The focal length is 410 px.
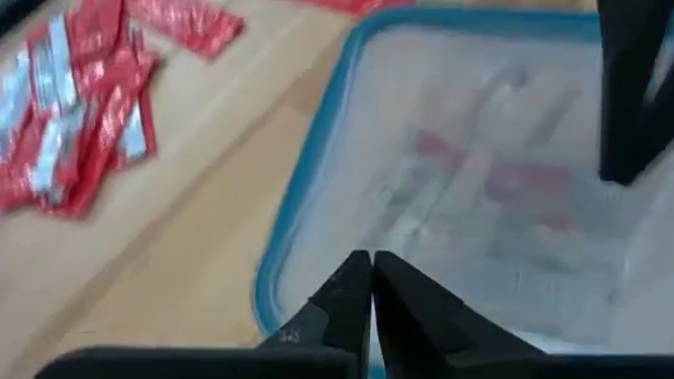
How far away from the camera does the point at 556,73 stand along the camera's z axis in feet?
0.923

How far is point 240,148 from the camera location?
296 mm

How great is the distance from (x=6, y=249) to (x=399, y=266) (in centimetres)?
32.4

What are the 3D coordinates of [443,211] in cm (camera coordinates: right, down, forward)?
(6.3, 1.3, 24.8)

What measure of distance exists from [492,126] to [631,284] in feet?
0.384

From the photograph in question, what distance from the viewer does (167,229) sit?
0.894 feet

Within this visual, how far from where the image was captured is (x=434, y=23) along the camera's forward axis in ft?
1.057

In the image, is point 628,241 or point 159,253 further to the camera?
point 159,253

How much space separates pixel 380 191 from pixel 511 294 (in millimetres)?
95

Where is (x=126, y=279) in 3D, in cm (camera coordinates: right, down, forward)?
(-13.7, 5.8, 26.1)

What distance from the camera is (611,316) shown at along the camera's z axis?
20.6 centimetres

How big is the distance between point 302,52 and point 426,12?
102 mm

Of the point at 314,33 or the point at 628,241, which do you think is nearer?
the point at 628,241

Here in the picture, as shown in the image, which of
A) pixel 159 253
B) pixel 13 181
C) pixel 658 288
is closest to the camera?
pixel 658 288

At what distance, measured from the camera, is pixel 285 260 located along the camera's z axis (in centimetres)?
24.8

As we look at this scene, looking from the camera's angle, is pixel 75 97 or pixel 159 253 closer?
pixel 159 253

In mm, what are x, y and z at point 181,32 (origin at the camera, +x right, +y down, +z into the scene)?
(-141, -141, 368)

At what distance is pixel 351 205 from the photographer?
260 mm

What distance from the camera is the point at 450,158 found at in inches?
10.39

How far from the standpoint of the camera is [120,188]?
297mm

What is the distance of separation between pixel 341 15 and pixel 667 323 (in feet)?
0.975

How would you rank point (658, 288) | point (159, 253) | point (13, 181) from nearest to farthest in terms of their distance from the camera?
point (658, 288)
point (159, 253)
point (13, 181)

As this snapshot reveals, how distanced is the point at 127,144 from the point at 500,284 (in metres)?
0.278
